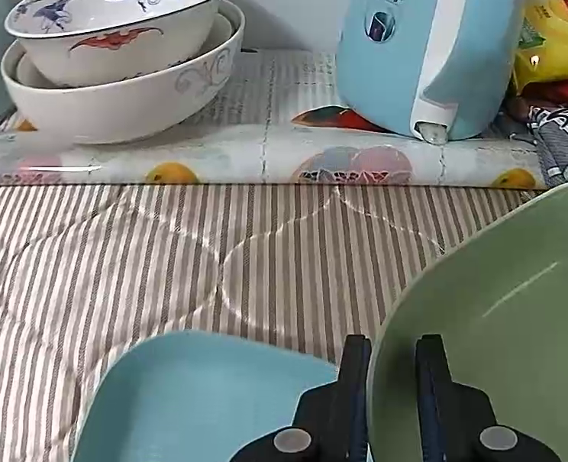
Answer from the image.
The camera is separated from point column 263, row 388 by 22 centimetres.
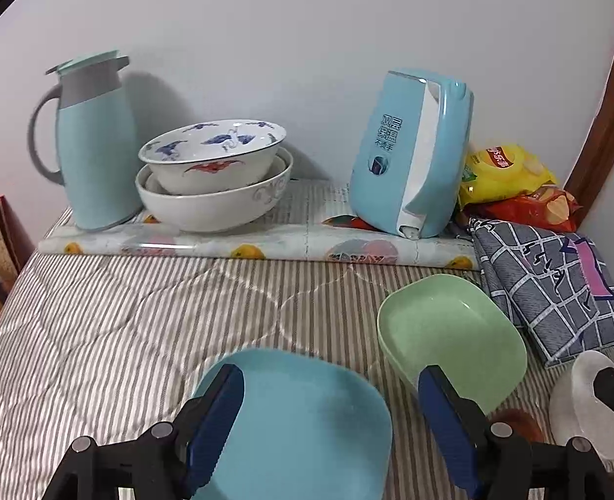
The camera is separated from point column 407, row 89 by 28 centimetres.
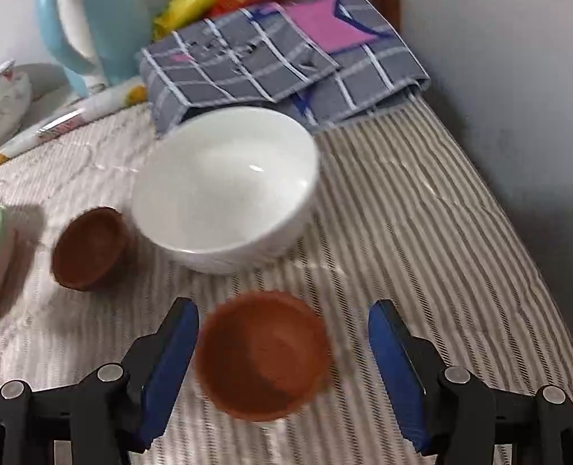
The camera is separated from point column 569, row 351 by 16 centimetres.
